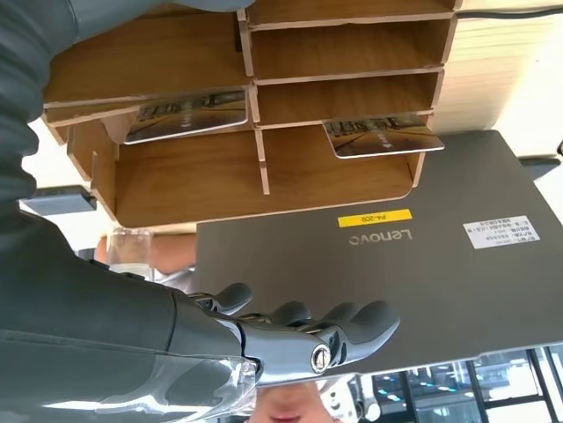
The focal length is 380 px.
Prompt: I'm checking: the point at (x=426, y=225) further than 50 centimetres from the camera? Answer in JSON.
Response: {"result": false}

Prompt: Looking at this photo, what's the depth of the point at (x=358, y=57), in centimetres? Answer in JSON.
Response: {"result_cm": 20.1}

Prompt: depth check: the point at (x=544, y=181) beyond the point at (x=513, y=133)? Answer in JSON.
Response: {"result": true}

